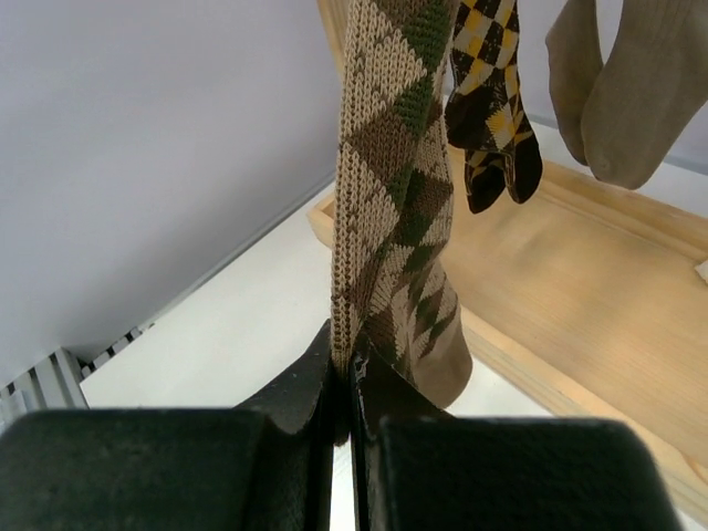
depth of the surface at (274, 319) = 21 inches.
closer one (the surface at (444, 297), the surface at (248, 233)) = The surface at (444, 297).
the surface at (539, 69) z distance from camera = 24 inches.
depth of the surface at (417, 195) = 5 inches.
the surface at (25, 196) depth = 19 inches.
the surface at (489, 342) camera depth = 15 inches.
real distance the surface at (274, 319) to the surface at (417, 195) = 17 inches.
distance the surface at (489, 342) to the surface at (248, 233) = 18 inches.
